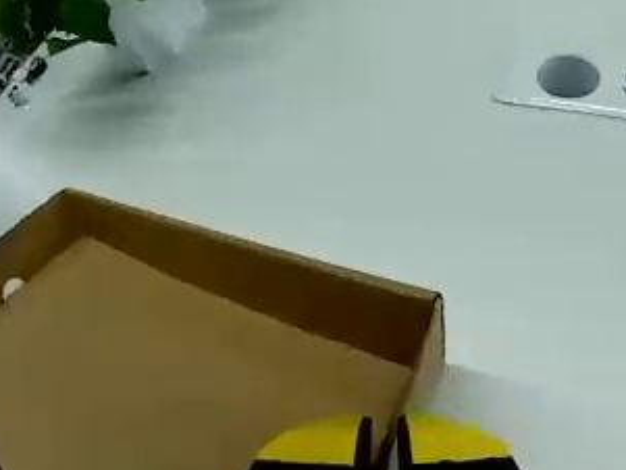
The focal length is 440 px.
Can you tell me which is farther away, the surface at (288, 138) or the surface at (198, 246)?
[a] the surface at (288, 138)
[b] the surface at (198, 246)
a

Can you tell me which is farther away, the surface at (367, 285) or the surface at (468, 150)?
[a] the surface at (468, 150)
[b] the surface at (367, 285)
a

Can you tell me which is farther away, the surface at (577, 19) or the surface at (350, 383)?
[a] the surface at (350, 383)
[b] the surface at (577, 19)
b

